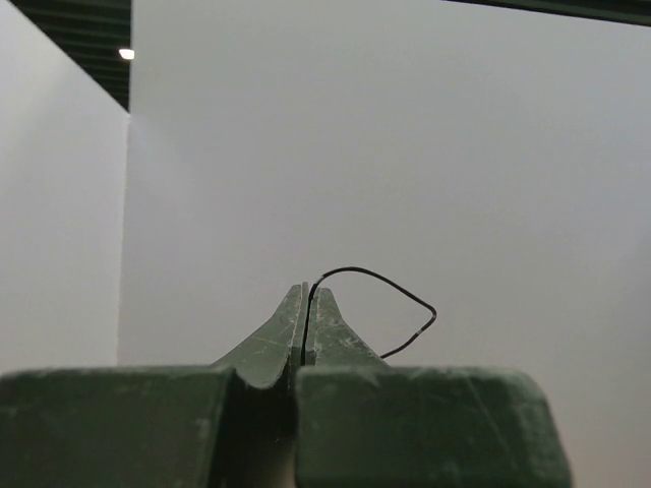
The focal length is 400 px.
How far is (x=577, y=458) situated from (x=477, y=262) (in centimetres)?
45.9

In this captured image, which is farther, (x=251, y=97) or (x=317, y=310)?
(x=251, y=97)

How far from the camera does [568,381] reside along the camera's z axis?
2.679 ft

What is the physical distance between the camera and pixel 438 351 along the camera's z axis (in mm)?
786

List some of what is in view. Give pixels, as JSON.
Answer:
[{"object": "thin black cable", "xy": [391, 282]}]

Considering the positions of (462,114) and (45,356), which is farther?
(462,114)

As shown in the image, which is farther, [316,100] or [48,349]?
[316,100]

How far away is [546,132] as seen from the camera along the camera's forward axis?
0.803 m

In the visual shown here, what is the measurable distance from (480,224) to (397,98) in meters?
0.297

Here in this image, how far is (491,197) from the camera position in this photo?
79.4 centimetres

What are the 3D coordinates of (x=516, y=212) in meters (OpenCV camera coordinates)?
(0.380, -0.074, 0.801)

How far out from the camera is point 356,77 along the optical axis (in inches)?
29.67

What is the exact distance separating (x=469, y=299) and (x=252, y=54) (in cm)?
62.8

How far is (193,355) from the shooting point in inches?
28.70

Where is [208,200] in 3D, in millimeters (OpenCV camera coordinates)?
(-221, -90, 731)

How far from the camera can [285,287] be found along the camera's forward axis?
29.45 inches

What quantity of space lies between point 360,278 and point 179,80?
0.496 metres

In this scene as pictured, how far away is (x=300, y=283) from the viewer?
29.56 inches
